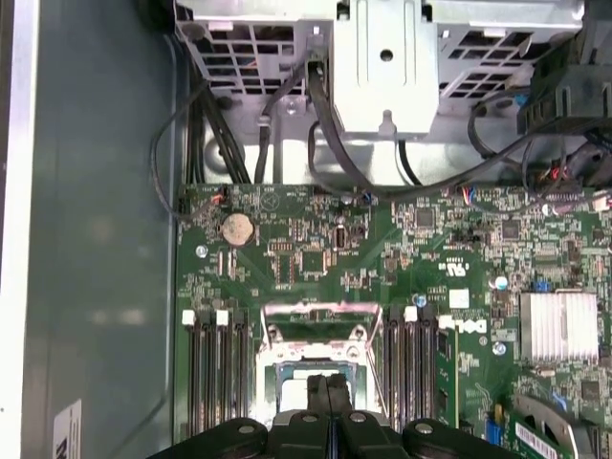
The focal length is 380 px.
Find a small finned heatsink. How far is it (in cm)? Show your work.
Pixel: (559, 324)
Edges: (521, 327), (597, 323)
Size in pixels = sqrt((597 - 521)^2 + (327 - 323)^2) = 76 px
Physical size: about 4.8 cm
Distance from the camera = focal length * physical size / size in pixels = 380 * 4.8 / 76 = 24.0 cm
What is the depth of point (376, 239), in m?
0.25
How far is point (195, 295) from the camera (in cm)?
24.5
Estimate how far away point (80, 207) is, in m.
0.14
